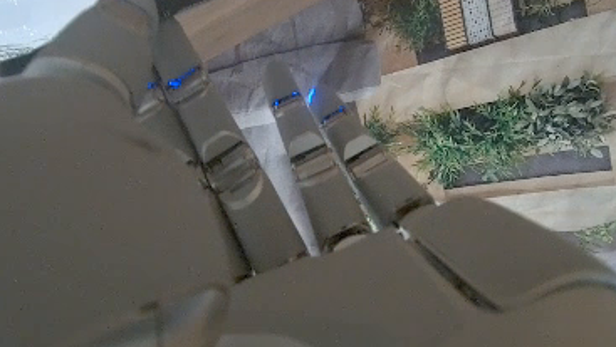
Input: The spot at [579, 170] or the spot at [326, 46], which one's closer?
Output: the spot at [579, 170]
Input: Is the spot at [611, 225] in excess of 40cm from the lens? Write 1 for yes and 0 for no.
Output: 1
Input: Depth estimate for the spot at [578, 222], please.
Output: 55.3cm
